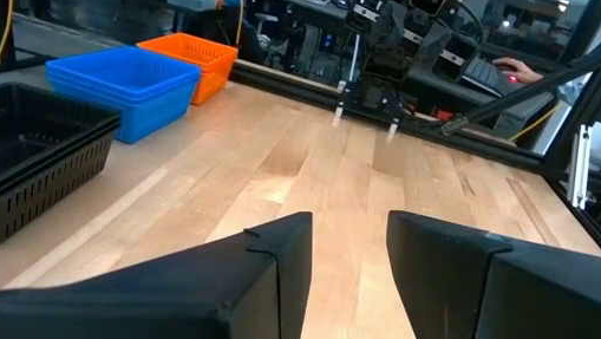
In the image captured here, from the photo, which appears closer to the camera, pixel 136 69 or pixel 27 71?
pixel 136 69

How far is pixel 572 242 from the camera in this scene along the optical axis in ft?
1.705

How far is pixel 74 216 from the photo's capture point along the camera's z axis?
33.9 cm

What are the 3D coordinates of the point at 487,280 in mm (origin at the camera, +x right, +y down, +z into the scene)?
(31, 18, 61)

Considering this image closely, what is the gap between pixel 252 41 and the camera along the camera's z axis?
249.4cm

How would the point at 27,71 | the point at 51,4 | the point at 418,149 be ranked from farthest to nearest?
the point at 51,4 → the point at 27,71 → the point at 418,149

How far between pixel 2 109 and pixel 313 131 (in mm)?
425

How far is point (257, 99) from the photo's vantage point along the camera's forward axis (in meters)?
0.745

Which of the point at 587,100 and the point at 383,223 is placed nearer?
the point at 383,223

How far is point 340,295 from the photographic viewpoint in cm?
32.7

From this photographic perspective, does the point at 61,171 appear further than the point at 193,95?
No

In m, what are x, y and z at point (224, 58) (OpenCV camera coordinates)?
(-0.134, -0.198, 0.682)

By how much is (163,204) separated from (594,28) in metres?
3.018

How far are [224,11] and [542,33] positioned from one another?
2237mm

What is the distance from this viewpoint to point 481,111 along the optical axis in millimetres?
748

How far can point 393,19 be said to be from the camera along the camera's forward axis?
509 mm

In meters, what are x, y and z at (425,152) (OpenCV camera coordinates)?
(0.234, -0.031, 0.705)

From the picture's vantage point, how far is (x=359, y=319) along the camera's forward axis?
308 mm

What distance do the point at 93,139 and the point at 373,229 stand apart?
0.982ft

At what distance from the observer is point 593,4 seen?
2451mm

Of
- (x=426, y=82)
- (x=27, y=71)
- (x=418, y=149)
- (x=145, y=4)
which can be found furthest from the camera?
(x=27, y=71)

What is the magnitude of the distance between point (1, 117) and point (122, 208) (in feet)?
0.565

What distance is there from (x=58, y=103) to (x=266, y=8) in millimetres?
2719
